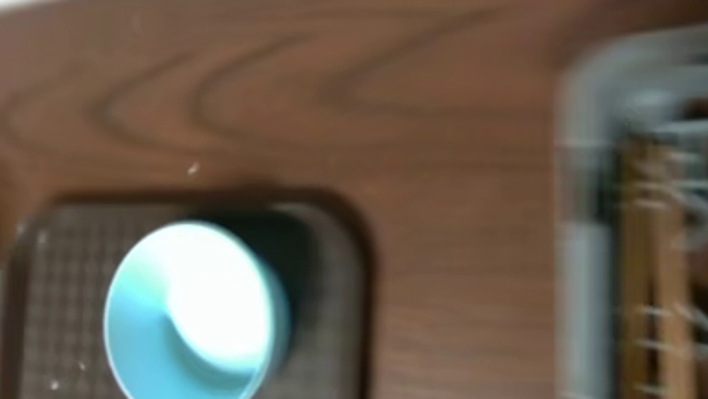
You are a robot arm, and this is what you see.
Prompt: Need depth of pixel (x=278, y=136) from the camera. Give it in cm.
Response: The depth is 39.4 cm.

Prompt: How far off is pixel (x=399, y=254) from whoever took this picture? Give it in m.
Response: Depth: 0.353 m.

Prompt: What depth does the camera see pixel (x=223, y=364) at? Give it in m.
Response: 0.378 m.

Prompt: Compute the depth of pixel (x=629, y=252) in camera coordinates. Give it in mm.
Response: It's 294 mm away.

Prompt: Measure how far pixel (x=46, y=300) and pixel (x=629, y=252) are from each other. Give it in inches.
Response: It's about 15.9 in.

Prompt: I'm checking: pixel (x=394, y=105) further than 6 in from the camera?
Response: yes

